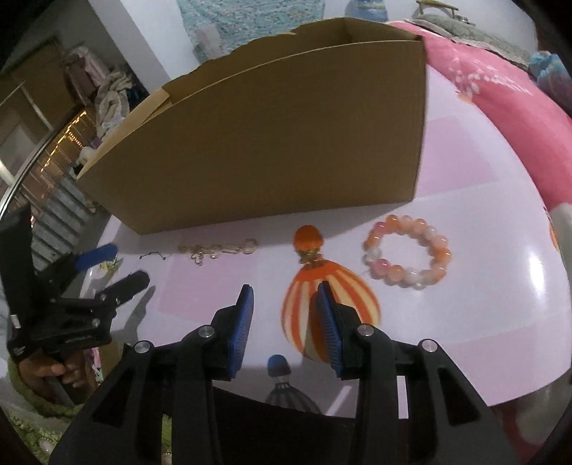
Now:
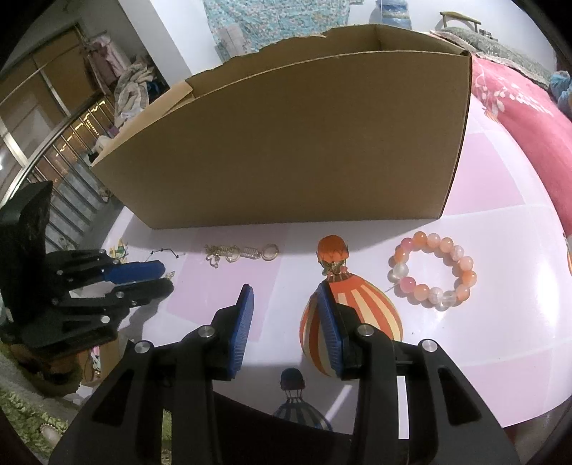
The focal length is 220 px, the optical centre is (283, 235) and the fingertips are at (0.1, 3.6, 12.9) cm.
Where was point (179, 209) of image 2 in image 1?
[163, 213]
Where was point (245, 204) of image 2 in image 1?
[223, 203]
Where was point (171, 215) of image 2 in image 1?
[156, 220]
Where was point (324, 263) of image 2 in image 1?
[300, 252]
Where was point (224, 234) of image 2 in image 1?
[206, 233]
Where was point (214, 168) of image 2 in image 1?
[191, 171]
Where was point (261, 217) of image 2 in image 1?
[239, 214]
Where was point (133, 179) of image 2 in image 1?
[118, 188]
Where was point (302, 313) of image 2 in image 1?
[283, 303]
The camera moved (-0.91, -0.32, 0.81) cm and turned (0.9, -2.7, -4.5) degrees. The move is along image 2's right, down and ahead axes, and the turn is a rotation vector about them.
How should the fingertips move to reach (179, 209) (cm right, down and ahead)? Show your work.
Same point in image 1: (163, 213)
Lens distortion: too large to triangulate
Depth ≈ 18.1 cm
Right of the camera ≈ -9.4 cm
Down from the camera ≈ -2.4 cm
Offset = (right, down, depth) − fingertips = (-9.4, -2.4, 18.1) − (0.1, 3.6, 12.9) = (-9.5, -6.0, 5.2) cm
Between the fingers? no
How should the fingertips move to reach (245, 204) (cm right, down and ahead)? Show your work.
Same point in image 1: (223, 203)
Lens distortion: small
Corrected for the turn = (223, 203) rotated by (-0.9, 2.7, 4.5) degrees = (237, 203)
Parallax in x = 237 − 245 = -8 px, too small to triangulate
Depth ≈ 15.9 cm
Right of the camera = (x − centre x) × depth / focal length = (245 − 283) × 15.9 / 220 = -2.7 cm
Down from the camera = (y − centre y) × depth / focal length = (204 − 235) × 15.9 / 220 = -2.2 cm
Offset = (right, down, depth) − fingertips = (-2.7, -2.2, 15.9) − (0.1, 3.6, 12.9) = (-2.8, -5.8, 3.0) cm
Between the fingers? no
